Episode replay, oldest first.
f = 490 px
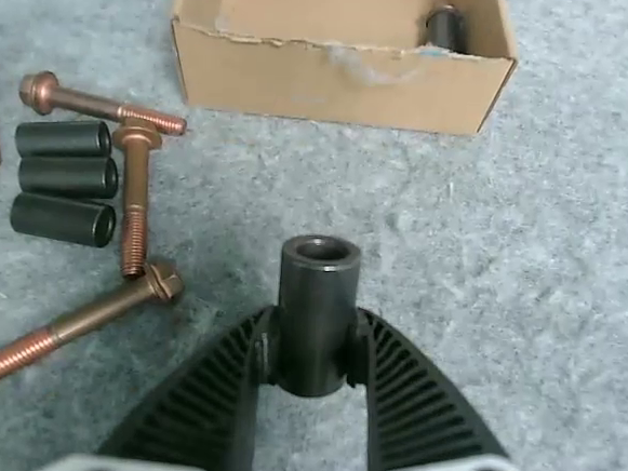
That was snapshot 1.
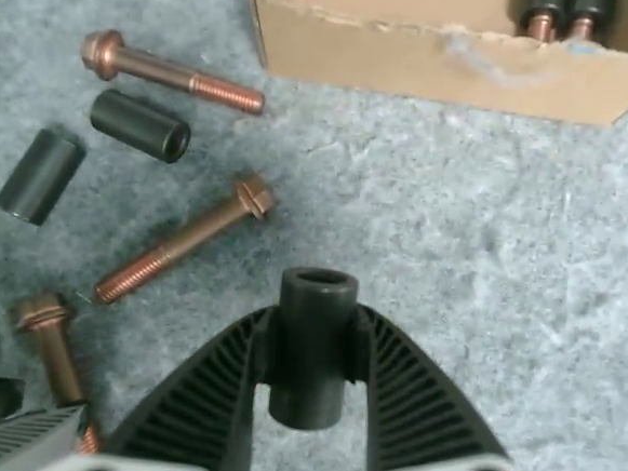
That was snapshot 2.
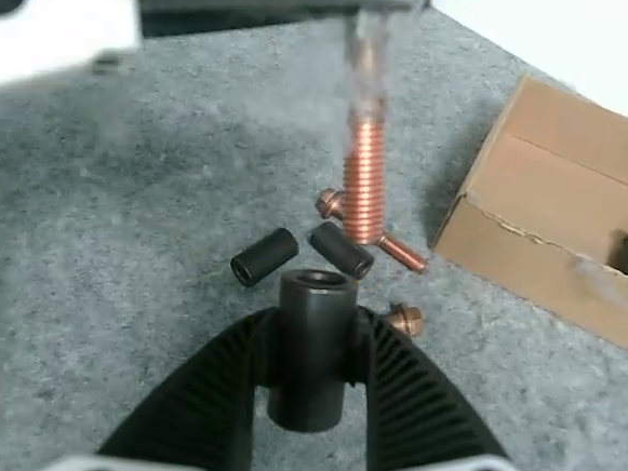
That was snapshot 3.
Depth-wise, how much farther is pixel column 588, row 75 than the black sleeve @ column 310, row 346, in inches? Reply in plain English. Measured from the camera, pixel column 588, row 75 sits behind the black sleeve @ column 310, row 346 by 12 inches.
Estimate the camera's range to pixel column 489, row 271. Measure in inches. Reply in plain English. From the viewpoint of this photo, pixel column 489, row 271 is 11 inches away.
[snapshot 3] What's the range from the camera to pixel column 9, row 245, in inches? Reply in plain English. The depth at pixel column 9, row 245 is 10 inches.
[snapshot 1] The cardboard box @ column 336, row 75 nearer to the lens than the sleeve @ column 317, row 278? nope
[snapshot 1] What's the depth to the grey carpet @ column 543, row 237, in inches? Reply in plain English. The grey carpet @ column 543, row 237 has a depth from the camera of 9 inches.
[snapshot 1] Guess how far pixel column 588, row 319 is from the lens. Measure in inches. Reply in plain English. Pixel column 588, row 319 has a depth from the camera of 8 inches.
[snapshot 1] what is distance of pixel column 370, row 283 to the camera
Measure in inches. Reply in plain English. The distance from the camera to pixel column 370, row 283 is 8 inches.
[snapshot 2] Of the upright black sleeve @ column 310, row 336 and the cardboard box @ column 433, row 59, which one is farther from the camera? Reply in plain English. In terms of distance to the camera, between the cardboard box @ column 433, row 59 and the upright black sleeve @ column 310, row 336 the larger belongs to the cardboard box.
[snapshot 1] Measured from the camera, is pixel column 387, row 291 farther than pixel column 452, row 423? yep
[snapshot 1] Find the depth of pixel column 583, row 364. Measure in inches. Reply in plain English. Looking through the camera, pixel column 583, row 364 is about 8 inches away.
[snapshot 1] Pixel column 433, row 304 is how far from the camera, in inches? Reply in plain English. From the lens, pixel column 433, row 304 is about 8 inches away.
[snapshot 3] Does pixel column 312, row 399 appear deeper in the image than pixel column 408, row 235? nope
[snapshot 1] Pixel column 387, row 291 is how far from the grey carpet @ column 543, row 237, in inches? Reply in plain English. The distance separating the grey carpet @ column 543, row 237 and pixel column 387, row 291 is roughly 3 inches.
